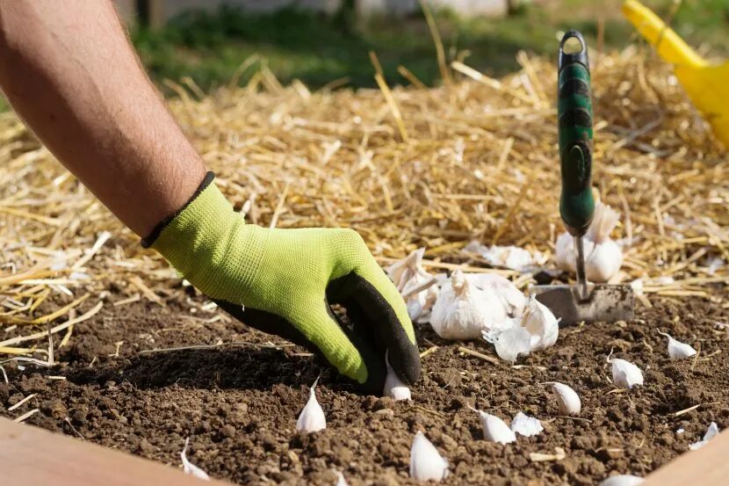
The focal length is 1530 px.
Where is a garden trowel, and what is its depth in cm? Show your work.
Position in the image: (580, 195)
Edges: (569, 33), (588, 320)
Size in pixels = √((588 - 569)² + (320 - 33)²) = 288 px
True size ≈ 20.6 cm
Distance = focal length · true size / size in pixels = 1530 · 20.6 / 288 = 109.4 cm
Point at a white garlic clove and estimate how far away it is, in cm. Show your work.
Position in the image: (539, 325)
Edges: (530, 296), (547, 347)
Size in pixels = √((547 - 530)² + (347 - 296)²) = 54 px
True size ≈ 3.8 cm
Distance = focal length · true size / size in pixels = 1530 · 3.8 / 54 = 107.7 cm
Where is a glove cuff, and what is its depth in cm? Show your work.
Position in the image: (210, 244)
Edges: (181, 208), (246, 289)
Size in pixels = √((246 - 181)² + (289 - 208)²) = 104 px
True size ≈ 6.6 cm
Distance = focal length · true size / size in pixels = 1530 · 6.6 / 104 = 97.1 cm
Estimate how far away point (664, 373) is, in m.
1.04
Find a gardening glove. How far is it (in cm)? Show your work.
Position in the image: (292, 286)
Edges: (165, 219), (416, 353)
Size in pixels = √((416 - 165)² + (353 - 219)²) = 285 px
True size ≈ 18.7 cm
Distance = focal length · true size / size in pixels = 1530 · 18.7 / 285 = 100.4 cm
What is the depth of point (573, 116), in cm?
107.7
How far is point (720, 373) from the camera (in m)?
1.04
